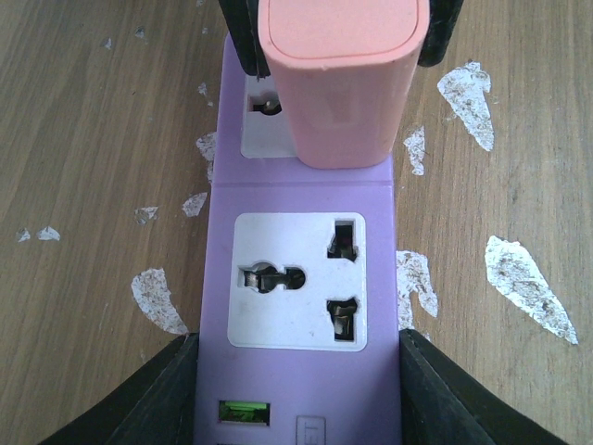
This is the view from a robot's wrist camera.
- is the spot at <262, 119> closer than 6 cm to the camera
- Nope.
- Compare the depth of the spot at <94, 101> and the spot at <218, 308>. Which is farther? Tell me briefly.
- the spot at <94, 101>
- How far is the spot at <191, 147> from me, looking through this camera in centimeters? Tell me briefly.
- Around 13.8 cm.
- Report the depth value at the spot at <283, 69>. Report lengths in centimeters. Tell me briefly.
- Maybe 5.9 cm.
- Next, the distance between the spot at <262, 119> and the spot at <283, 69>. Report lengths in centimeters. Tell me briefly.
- Roughly 4.2 cm.
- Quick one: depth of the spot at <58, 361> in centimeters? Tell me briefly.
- Looks like 12.5 cm.
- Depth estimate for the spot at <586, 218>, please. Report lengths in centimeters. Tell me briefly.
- 11.4 cm.
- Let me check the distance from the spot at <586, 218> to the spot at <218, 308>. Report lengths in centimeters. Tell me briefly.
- Straight line: 11.6 cm.
